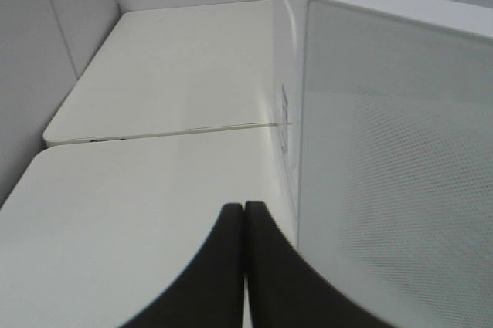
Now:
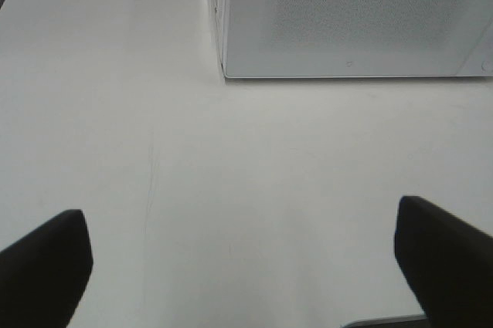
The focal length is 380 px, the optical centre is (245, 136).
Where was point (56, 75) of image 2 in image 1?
[74, 272]
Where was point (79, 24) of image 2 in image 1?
[114, 185]
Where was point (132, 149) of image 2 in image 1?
out of view
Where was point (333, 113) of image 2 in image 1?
out of view
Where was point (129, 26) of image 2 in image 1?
[175, 181]
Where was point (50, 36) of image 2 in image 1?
[76, 207]
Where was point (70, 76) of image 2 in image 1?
[92, 272]
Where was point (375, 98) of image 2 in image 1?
out of view
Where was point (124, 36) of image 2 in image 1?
[168, 197]
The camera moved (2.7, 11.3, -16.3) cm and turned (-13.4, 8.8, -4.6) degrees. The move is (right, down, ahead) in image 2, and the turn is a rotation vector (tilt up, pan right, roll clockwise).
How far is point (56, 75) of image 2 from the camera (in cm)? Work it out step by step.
Same point in image 1: (74, 272)
Lens distortion: small
Corrected for the turn = (74, 272) rotated by (13.4, -8.8, 4.6) degrees = (2, 168)
Disparity in y = 168 − 75 = 93 px
Pixels from centre = 168 − 136 = 32 px
Depth = (focal length × move down − pixels from centre × move ahead) / disparity = (380 × 11.3 − 32 × (-16.3)) / 93 = (4294 − (-521.6)) / 93 = 4815.6 / 93 = 51.8 cm
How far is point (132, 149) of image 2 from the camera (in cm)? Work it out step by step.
Same point in image 1: out of view, so can't triangulate
Estimated depth ≈ 45.1 cm
